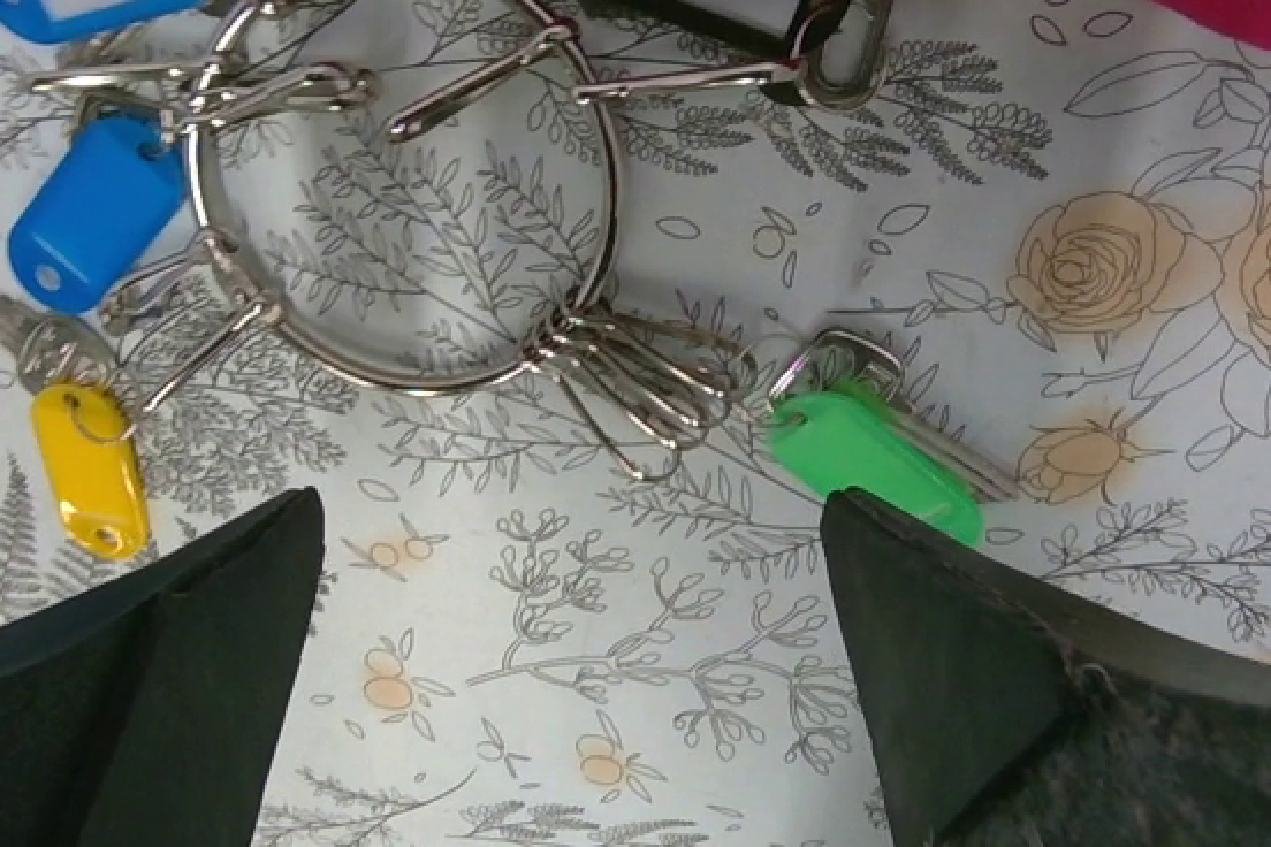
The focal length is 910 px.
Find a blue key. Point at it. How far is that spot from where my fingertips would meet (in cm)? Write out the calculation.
Where the fingertips would meet: pixel (574, 505), depth ~ 14.9 cm
Blue key: pixel (113, 192), depth ~ 17.5 cm
Forward = object depth - fingertip depth = 17.5 - 14.9 = 2.6 cm
Right of the fingertips ~ -9.0 cm
Down from the fingertips ~ -5.8 cm
Straight-line distance = sqrt(forward**2 + right**2 + down**2) = sqrt(2.6**2 + (-9.0)**2 + (-5.8)**2) = 11.0 cm
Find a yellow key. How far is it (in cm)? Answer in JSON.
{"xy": [93, 472], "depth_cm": 20.7}
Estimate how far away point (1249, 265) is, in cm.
15.3
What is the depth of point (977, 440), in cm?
17.5
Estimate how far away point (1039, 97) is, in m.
0.147
